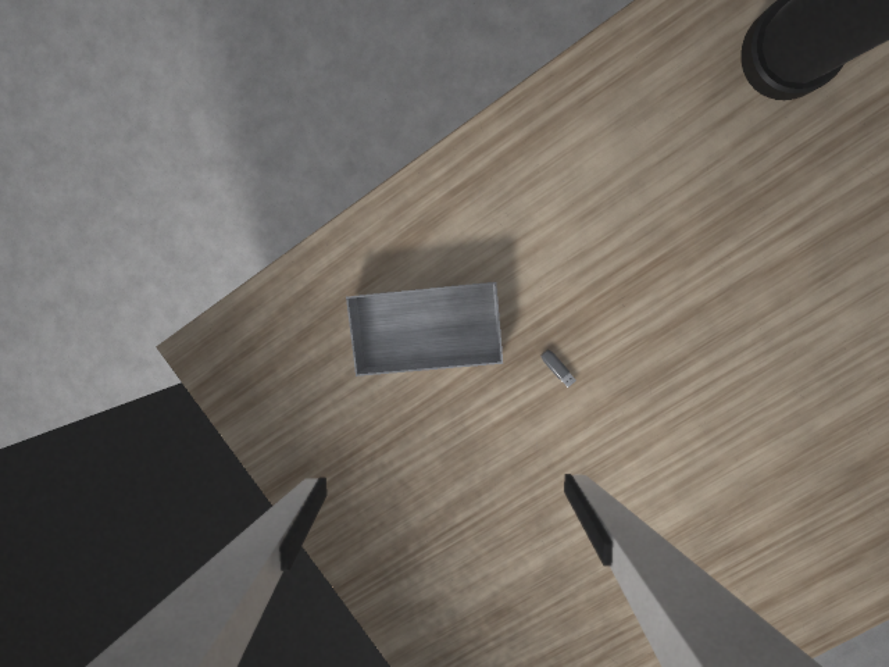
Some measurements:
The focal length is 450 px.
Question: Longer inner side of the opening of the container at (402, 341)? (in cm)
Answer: 14.7

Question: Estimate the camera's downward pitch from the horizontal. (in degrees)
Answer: 82

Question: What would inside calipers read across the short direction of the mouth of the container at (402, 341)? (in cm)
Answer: 7.8

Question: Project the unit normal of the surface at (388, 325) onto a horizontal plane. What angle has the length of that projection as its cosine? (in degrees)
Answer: 90

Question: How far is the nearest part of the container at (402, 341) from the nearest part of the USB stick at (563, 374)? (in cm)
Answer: 4.2

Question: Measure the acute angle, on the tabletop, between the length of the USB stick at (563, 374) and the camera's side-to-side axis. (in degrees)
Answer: 48

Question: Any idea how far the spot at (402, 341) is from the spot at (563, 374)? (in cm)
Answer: 17.7

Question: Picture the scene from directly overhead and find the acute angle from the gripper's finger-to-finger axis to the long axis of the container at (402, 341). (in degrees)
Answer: 5

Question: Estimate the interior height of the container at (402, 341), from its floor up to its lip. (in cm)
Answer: 3.7

